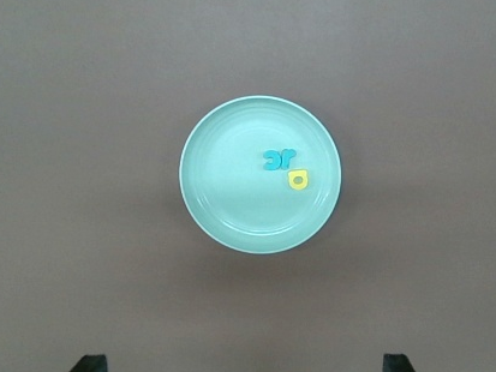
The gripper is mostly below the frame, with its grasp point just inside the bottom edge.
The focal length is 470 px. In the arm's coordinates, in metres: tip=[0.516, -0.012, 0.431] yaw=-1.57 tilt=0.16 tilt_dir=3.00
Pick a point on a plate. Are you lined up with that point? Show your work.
Plate: pixel (261, 171)
Where the gripper would land: (275, 153)
Error right in the image: about -0.019 m
Error up in the image: about -0.023 m
Image right, in the arm's axes = (cos(yaw), sin(yaw)) = (cos(-1.57), sin(-1.57)) = (0.001, -1.000)
Image up, in the arm's axes = (-sin(yaw), cos(yaw)) = (1.000, 0.001)
Move = error right * image right + error up * image up = -0.019 * (0.001, -1.000) + (-0.023) * (1.000, 0.001) = (-0.023, 0.019) m
New position = tip + move = (0.516, -0.012) + (-0.023, 0.019) = (0.493, 0.007) m
Length of the move = sqrt((-0.023)^2 + 0.019^2) = 0.030 m
Lined up (within 0.02 m)? 0.030 >= 0.02, so no
